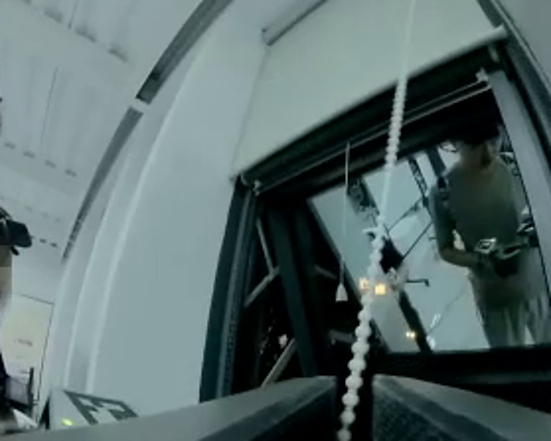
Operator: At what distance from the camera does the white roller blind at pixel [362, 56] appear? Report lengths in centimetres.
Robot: 63.9 cm
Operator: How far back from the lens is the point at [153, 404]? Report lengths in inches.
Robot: 22.9 in
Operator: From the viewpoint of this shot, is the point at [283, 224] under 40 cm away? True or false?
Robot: false
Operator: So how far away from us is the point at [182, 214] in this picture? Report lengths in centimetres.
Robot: 77.0 cm
